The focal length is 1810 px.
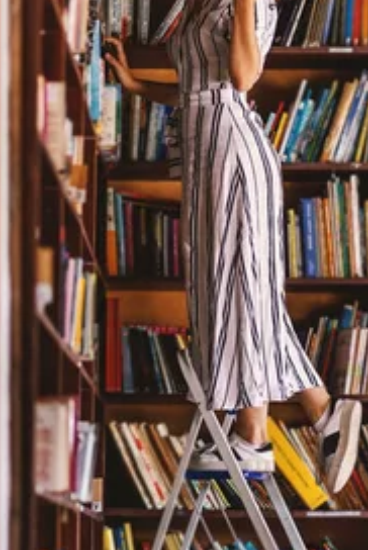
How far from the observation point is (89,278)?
5.30 m

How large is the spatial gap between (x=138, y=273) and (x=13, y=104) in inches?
115

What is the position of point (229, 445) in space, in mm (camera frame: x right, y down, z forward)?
(124, 465, 4933)

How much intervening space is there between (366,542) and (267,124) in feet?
4.81

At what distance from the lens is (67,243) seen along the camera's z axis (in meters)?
4.56

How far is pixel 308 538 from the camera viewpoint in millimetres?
6130

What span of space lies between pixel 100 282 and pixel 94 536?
849 mm

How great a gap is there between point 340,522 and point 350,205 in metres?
1.08

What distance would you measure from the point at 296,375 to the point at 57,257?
153cm

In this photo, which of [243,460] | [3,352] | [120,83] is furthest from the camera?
[120,83]

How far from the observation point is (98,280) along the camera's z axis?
5767 millimetres

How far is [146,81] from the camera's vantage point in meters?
5.71

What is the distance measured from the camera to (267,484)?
5015 millimetres

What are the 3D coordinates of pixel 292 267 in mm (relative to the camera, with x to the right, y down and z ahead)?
(361, -24, 6049)

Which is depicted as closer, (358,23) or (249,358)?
(249,358)

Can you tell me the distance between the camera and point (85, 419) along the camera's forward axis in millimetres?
5304

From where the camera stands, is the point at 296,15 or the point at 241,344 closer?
the point at 241,344

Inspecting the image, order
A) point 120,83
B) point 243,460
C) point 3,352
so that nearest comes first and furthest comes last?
1. point 3,352
2. point 243,460
3. point 120,83

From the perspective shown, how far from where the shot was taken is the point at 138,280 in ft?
19.7

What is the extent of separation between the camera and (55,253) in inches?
148

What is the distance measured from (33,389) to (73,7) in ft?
4.52

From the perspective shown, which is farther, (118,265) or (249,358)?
(118,265)

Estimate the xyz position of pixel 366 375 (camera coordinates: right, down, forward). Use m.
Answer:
(0.61, 0.33, 5.99)
